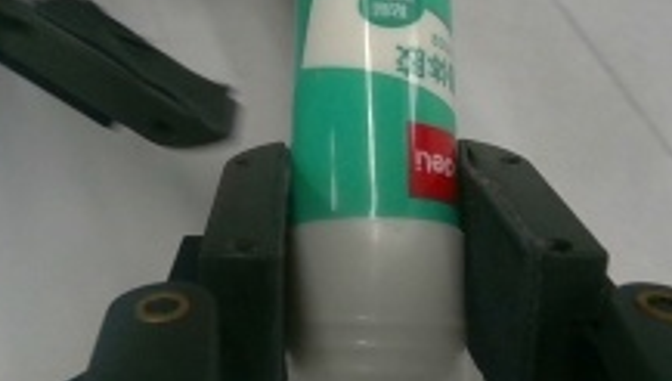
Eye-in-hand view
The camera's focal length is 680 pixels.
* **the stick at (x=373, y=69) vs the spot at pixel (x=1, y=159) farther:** the spot at pixel (x=1, y=159)
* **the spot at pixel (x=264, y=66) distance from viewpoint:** 6.9 in
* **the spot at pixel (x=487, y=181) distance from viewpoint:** 3.2 in
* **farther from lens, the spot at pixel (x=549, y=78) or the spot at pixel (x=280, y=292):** the spot at pixel (x=549, y=78)
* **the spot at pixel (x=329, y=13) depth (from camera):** 3.2 in
